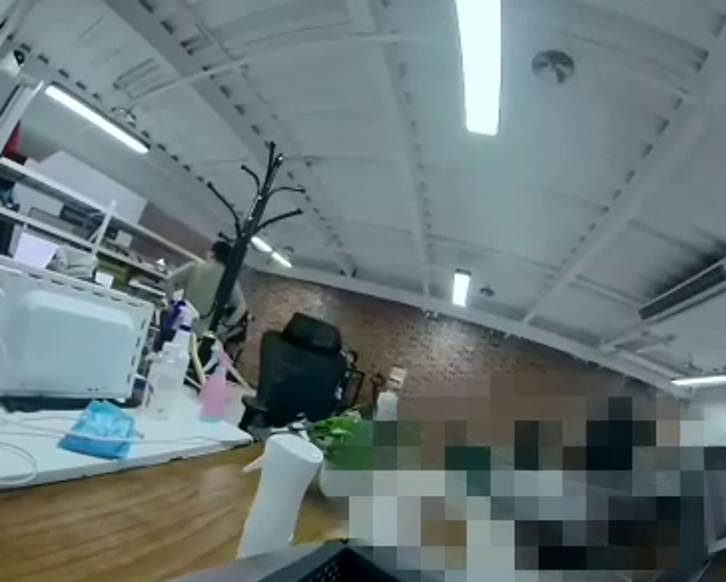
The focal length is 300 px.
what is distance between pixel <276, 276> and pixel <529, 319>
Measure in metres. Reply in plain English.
Straight-line distance, pixel <276, 276> to pixel <529, 319>: 4.03 m.
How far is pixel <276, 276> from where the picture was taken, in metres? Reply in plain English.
Pixel <276, 276> appears at a camera distance of 5.22 m.
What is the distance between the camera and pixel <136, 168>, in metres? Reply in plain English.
Along the camera's viewing axis, pixel <136, 168> is 3.14 m out.
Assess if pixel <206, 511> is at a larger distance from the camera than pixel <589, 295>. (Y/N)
N
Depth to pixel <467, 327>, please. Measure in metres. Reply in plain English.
Pixel <467, 327> appears at a camera distance of 4.32 m.
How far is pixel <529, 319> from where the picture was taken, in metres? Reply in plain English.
Pixel <529, 319> has a depth from the camera of 4.04 m.
